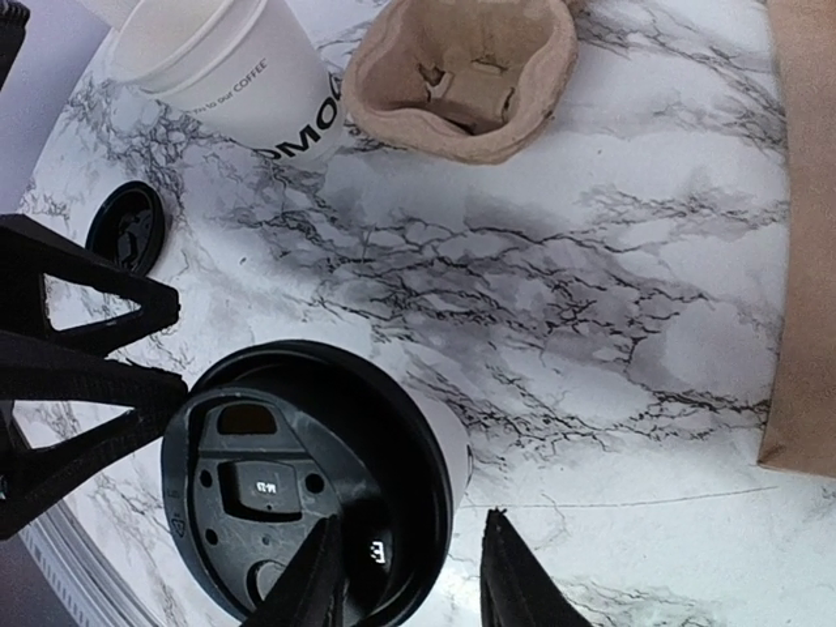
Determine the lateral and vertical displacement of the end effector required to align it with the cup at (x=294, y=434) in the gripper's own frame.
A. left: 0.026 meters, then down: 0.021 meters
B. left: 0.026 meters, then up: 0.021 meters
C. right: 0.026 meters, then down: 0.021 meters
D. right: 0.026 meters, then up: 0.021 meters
B. left: 0.026 meters, then up: 0.021 meters
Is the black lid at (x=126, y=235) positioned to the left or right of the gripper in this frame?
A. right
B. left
B. left
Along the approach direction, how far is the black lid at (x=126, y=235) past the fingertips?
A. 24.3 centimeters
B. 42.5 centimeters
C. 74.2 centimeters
A. 24.3 centimeters
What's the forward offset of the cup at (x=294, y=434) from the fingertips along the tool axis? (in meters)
0.012 meters
